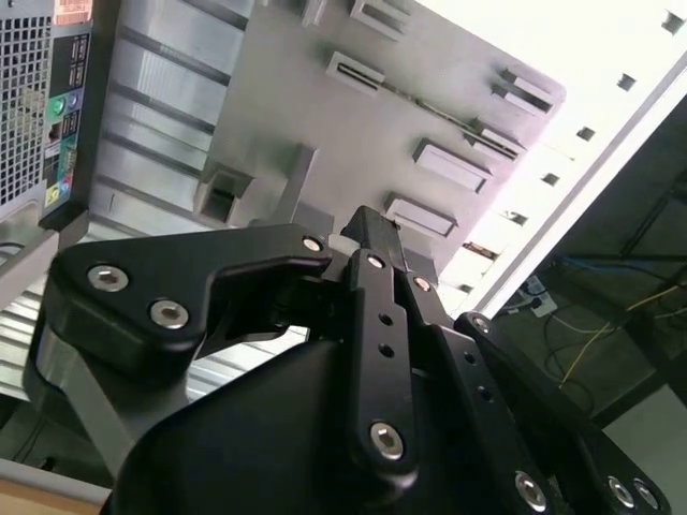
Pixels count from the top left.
Input: Which one is deeper in the image, the spot at pixel (99, 180) or the spot at pixel (454, 472)?
Output: The spot at pixel (99, 180).
Input: Looking at this photo, what's the depth of the spot at pixel (265, 254)?
Output: 10.2 cm.
Input: Check which of the spot at pixel (492, 361) and the spot at pixel (468, 258) is farther from the camera.
Output: The spot at pixel (468, 258).
Input: So how far away from us is the spot at pixel (611, 426) in this picture?
Output: 172.7 cm.
Input: Find the distance between the spot at pixel (265, 254) and the spot at pixel (99, 180).
Output: 31.0 cm.
Input: Say the depth of the spot at pixel (220, 202).
Output: 32.4 cm.
Input: Please give distance of the spot at pixel (611, 426) from the spot at pixel (468, 258).
Output: 182.2 cm.
